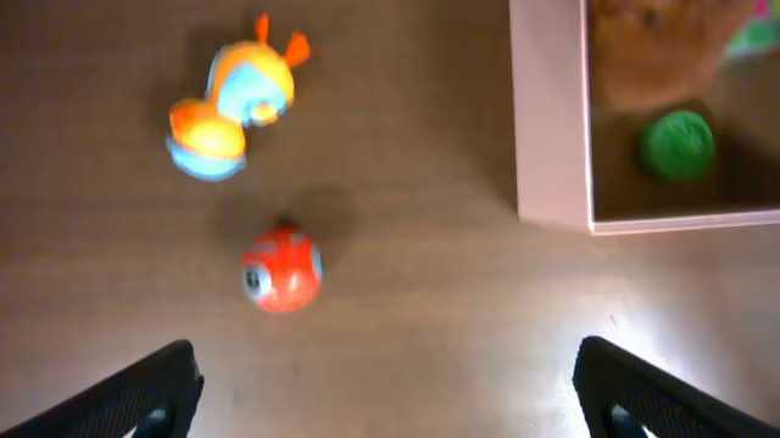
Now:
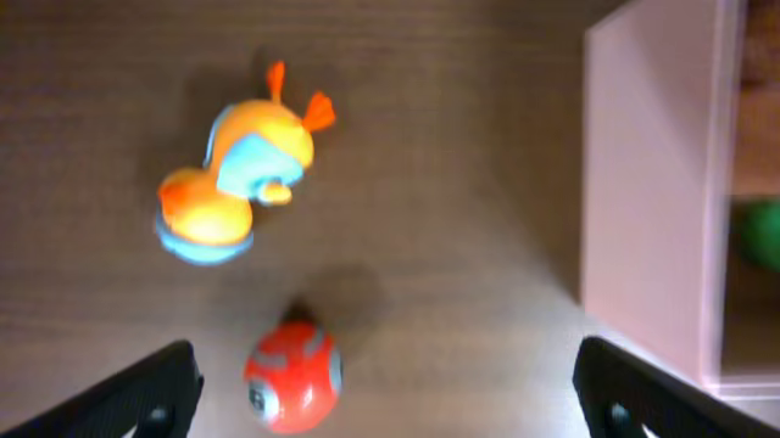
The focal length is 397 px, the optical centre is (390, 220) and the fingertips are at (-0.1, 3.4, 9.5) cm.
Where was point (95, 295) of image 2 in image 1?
[113, 216]
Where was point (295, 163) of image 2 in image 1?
[279, 88]
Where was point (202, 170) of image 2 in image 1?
[205, 99]
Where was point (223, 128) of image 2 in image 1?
[220, 62]
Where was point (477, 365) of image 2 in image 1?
[437, 267]
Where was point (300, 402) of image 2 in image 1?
[288, 284]
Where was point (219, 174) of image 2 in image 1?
[219, 99]
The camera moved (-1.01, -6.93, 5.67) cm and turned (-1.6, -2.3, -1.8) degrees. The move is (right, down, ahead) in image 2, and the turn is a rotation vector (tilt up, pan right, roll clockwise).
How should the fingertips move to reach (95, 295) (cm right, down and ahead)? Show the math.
Match in image 1: (113, 216)
Lens distortion: small
Corrected for the turn = (113, 216) rotated by (1.6, 2.3, 1.8) degrees = (136, 197)
Shift in y = 197 − 295 = -98 px
Pixels from centre = 197 − 220 = -23 px
Depth = (focal length × move down − pixels from centre × move ahead) / shift = (397 × (-6.93) − (-23) × 5.67) / (-98) = (-2751.21 − (-130.41)) / (-98) = -2620.8 / (-98) = 26.7 cm
Right of the camera ≈ -20.1 cm
Down from the camera ≈ 5.1 cm
Offset = (right, down, depth) − fingertips = (-20.1, 5.1, 26.7) − (-0.1, 3.4, 9.5) = (-20.0, 1.7, 17.2) cm
Between the fingers? no
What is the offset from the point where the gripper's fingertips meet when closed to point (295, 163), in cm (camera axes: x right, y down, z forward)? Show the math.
Match in image 1: (279, 88)
Lens distortion: small
Corrected for the turn = (279, 88) rotated by (1.6, 2.3, 1.8) degrees = (299, 74)
Shift in y = 74 − 163 = -89 px
Pixels from centre = 74 − 220 = -146 px
Depth = (focal length × move down − pixels from centre × move ahead) / shift = (397 × (-6.93) − (-146) × 5.67) / (-89) = (-2751.21 − (-827.82)) / (-89) = -1923.39 / (-89) = 21.6 cm
Right of the camera = (x − centre x) × depth / focal length = (295 − 390) × 21.6 / 397 = -5.2 cm
Down from the camera = (y − centre y) × depth / focal length = (163 − 220) × 21.6 / 397 = -3.1 cm
Offset = (right, down, depth) − fingertips = (-5.2, -3.1, 21.6) − (-0.1, 3.4, 9.5) = (-5.1, -6.5, 12.1) cm
Between the fingers? no
